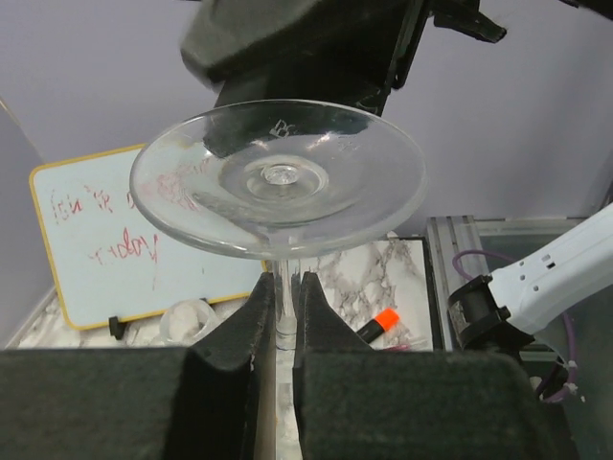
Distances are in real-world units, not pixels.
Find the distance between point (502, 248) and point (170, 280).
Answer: 22.6 inches
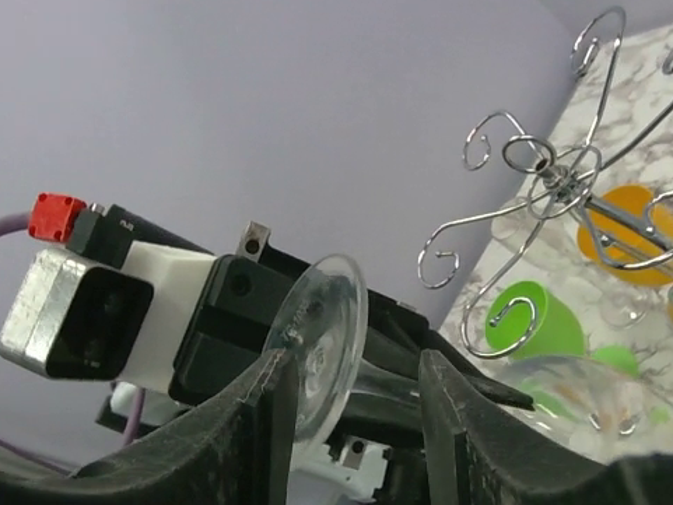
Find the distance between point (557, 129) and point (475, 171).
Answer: 6.2 inches
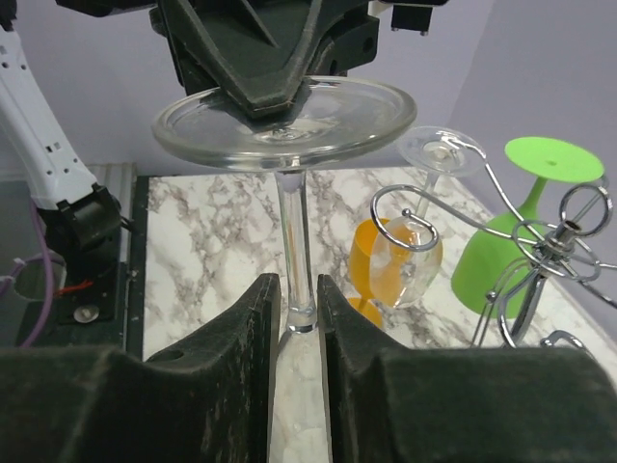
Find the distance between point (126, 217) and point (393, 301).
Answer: 19.9 inches
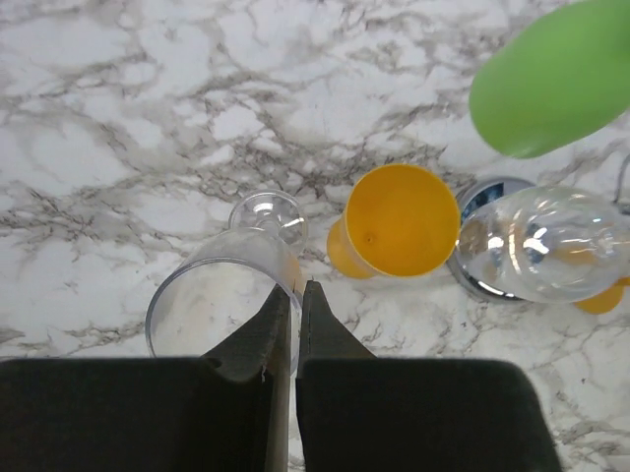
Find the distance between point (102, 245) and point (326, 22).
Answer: 14.5 inches
